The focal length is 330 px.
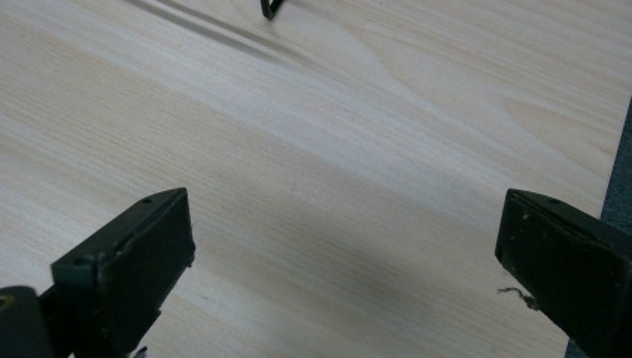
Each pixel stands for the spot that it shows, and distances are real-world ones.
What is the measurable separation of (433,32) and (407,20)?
1.5cm

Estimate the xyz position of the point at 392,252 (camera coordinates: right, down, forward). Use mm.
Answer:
(34, 32, 141)

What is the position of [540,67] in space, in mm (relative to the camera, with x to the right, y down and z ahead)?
(115, -56, 164)

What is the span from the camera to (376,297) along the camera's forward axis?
5.38 inches

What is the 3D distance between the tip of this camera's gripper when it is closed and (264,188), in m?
0.047

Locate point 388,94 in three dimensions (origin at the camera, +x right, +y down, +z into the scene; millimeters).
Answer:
(36, -41, 159)

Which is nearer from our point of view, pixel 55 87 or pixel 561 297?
pixel 561 297

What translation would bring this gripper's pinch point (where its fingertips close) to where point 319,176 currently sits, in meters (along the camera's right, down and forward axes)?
(-0.007, -0.007, 0.036)

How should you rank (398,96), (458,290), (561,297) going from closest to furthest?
1. (561,297)
2. (458,290)
3. (398,96)

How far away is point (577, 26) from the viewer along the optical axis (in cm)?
17.0

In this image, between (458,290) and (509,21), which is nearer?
(458,290)

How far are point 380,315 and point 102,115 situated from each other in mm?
157

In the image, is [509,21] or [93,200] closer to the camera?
[93,200]

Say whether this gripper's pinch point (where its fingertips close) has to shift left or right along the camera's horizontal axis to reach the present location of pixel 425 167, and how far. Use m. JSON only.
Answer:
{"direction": "right", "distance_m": 0.042}

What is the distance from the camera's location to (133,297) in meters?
0.066

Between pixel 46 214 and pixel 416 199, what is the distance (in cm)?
16.5

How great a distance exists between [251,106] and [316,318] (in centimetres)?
10.0

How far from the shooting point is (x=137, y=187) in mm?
146

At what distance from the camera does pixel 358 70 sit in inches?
6.35

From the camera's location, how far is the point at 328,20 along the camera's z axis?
0.168 m

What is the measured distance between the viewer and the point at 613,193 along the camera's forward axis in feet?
0.575

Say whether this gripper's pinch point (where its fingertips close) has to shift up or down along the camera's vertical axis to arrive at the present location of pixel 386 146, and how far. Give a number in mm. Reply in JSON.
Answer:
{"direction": "up", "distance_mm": 21}

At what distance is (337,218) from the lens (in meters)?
0.144

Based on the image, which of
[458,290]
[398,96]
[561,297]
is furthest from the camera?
[398,96]

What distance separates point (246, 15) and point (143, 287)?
14.6 cm

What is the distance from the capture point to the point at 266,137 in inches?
5.99

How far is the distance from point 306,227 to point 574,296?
0.096 meters
